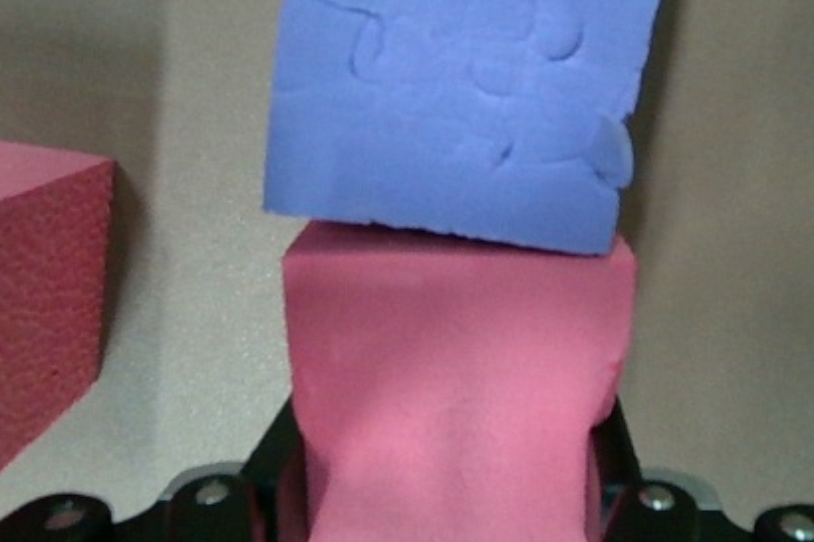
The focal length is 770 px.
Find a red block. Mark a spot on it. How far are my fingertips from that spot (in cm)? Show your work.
Where the fingertips would meet: pixel (453, 452), depth ~ 16.4 cm
Red block: pixel (457, 392), depth ~ 12.8 cm
Ahead = object depth - fingertip depth = 12.8 - 16.4 = -3.6 cm
Right of the fingertips ~ 0.3 cm
Down from the fingertips ~ -2.4 cm
Straight-line distance = sqrt(ahead**2 + right**2 + down**2) = sqrt((-3.6)**2 + 0.3**2 + (-2.4)**2) = 4.3 cm
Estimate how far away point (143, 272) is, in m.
0.187
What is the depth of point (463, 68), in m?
0.122
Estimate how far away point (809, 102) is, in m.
0.183
